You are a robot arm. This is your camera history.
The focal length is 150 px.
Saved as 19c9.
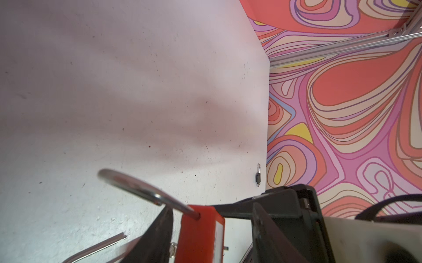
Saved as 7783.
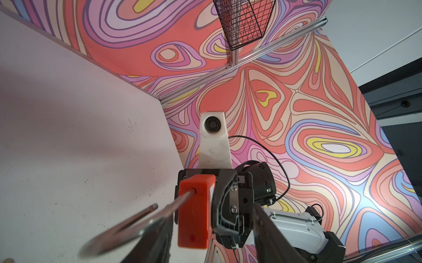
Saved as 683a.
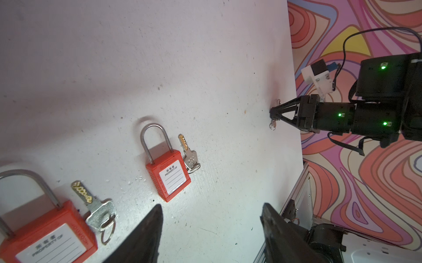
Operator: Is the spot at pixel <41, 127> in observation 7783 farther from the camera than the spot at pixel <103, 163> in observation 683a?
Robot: Yes.
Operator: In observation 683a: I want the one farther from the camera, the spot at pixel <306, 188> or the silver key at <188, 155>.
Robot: spot at pixel <306, 188>
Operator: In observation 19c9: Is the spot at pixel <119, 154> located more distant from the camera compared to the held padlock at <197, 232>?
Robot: Yes.
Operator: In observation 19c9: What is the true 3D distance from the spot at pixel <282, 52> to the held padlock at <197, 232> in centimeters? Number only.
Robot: 79.5
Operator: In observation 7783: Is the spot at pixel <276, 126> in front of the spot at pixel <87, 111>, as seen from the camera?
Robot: No.
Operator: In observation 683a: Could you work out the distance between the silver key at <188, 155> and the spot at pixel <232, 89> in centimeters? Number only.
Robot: 14.3
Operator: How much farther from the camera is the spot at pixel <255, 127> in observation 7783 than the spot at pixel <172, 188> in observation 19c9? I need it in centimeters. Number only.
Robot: 54.8
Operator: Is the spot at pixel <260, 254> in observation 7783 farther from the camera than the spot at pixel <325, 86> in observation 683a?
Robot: No.
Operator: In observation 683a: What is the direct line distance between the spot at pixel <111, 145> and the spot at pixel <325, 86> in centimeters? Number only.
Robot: 39.7
